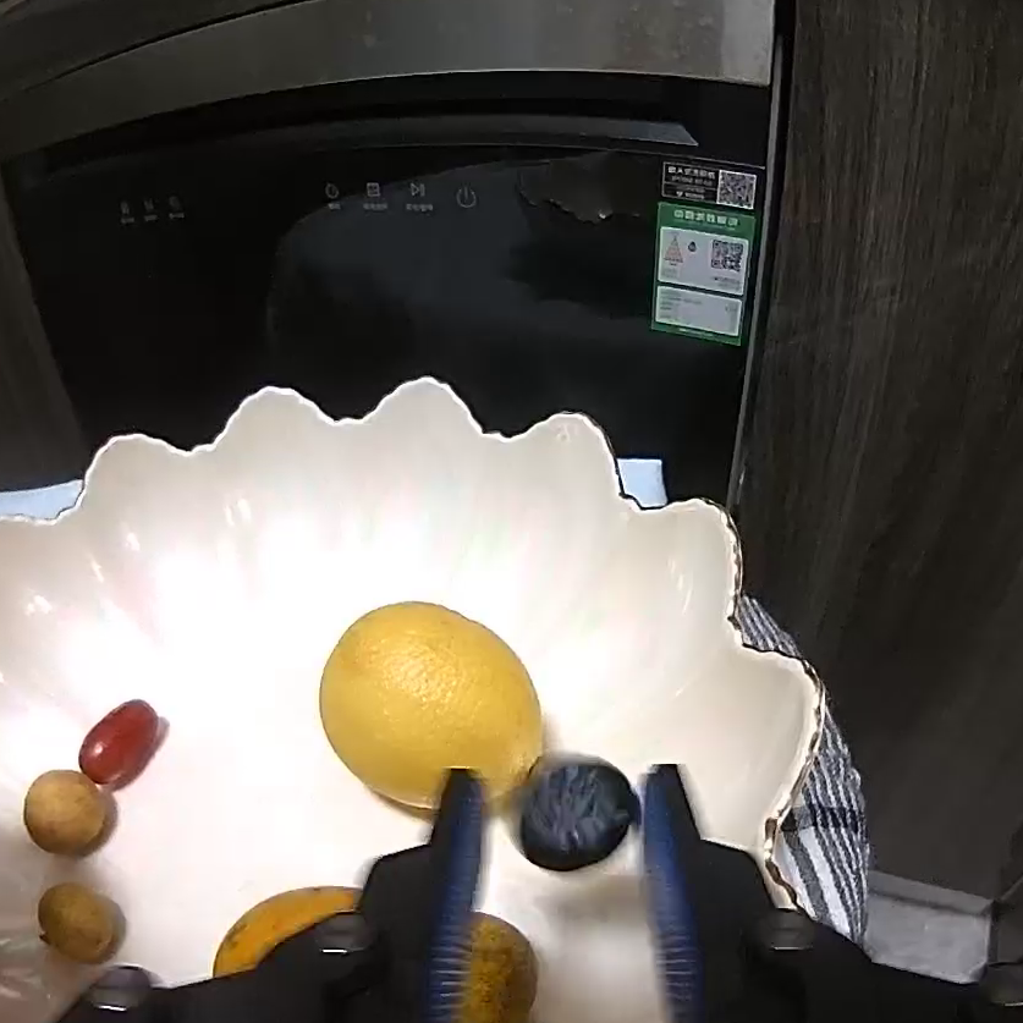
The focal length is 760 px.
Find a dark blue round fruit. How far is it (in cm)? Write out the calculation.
Location: (577, 810)
Edge pixels: (534, 864), (610, 765)
Apparent size = sqrt((610 - 534)^2 + (864 - 765)^2) = 125 px
Physical size ≈ 2.1 cm
Depth = focal length * physical size / apparent size = 760 * 2.1 / 125 = 12.8 cm
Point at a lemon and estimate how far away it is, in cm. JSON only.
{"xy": [430, 704], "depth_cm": 18.2}
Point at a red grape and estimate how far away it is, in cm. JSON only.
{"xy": [122, 743], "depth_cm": 21.2}
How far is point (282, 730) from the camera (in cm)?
23.4
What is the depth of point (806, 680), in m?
0.161
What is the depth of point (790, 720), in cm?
16.0
